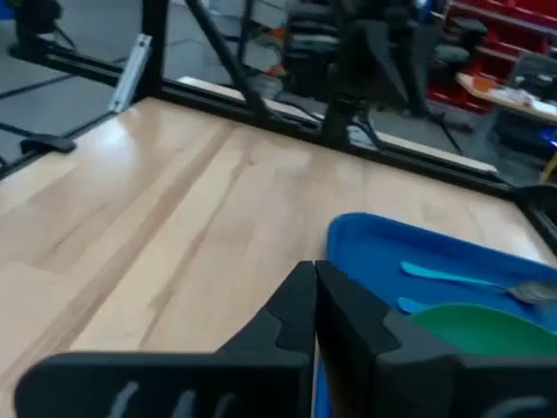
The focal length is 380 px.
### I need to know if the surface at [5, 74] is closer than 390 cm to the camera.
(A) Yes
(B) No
A

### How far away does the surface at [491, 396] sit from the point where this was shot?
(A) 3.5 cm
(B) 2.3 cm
A

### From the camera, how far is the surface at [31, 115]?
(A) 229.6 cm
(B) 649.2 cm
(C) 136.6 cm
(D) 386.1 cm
A

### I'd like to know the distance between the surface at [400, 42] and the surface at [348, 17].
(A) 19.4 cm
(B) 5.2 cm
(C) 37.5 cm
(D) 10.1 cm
B

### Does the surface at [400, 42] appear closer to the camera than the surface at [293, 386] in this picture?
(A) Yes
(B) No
B

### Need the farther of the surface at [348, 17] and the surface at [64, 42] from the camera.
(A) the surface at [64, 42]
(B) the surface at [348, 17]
A

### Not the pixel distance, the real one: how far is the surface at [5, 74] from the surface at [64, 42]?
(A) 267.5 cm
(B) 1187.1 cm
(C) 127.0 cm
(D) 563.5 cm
A

